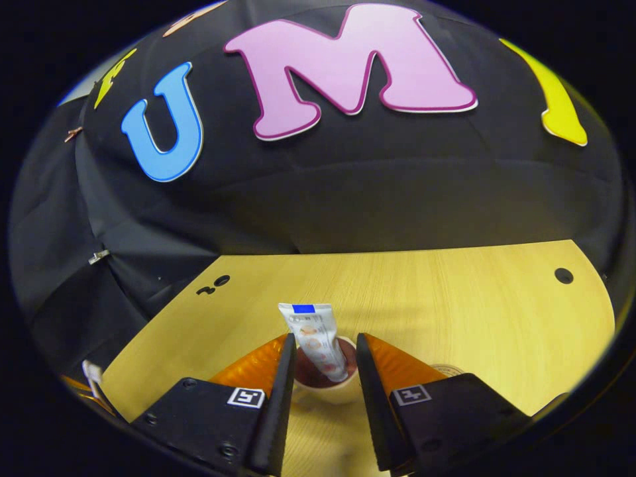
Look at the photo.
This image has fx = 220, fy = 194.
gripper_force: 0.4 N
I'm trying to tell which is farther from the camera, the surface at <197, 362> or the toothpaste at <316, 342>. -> The surface at <197, 362>
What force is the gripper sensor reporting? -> 0.4 N
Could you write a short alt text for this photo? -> A two-fingered gripper reaches toward a small tube standing in a cup on a wooden table.
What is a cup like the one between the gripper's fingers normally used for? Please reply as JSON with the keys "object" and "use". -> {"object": "cup", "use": "holding drinks or small items"}
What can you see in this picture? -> A wide-angle view shows a black gripper with orange parts over a light wooden table, with a white tube in a cup and big colorful letters on a black cloth backdrop.
